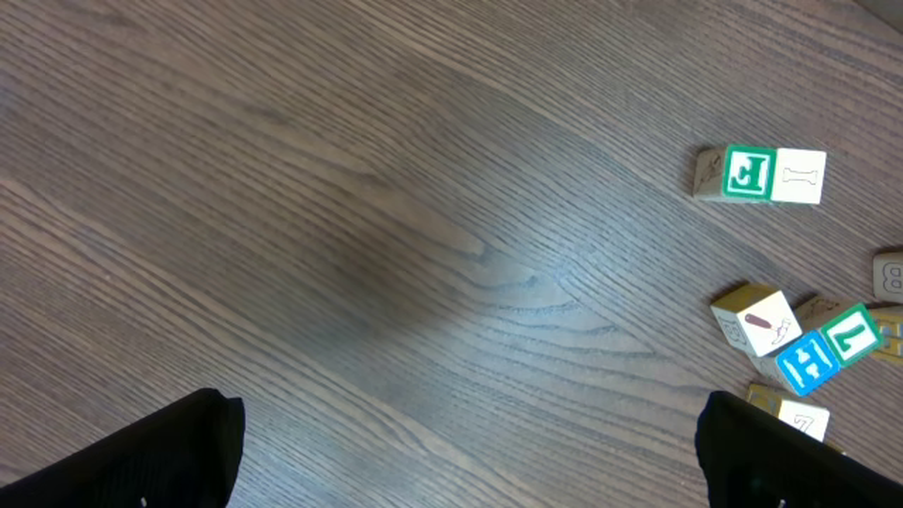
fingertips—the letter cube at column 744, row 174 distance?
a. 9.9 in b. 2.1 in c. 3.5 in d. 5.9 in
a.
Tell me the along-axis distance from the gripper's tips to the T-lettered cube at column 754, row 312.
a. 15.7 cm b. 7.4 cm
a.
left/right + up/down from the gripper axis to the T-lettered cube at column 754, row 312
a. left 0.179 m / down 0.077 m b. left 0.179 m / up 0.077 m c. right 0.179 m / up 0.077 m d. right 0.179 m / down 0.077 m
d.
